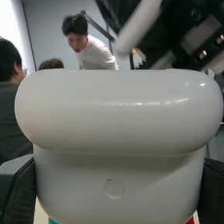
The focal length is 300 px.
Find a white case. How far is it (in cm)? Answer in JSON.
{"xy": [118, 154], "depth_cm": 8.0}
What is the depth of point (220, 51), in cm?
18.2
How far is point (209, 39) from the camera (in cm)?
17.4
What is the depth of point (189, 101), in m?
0.074
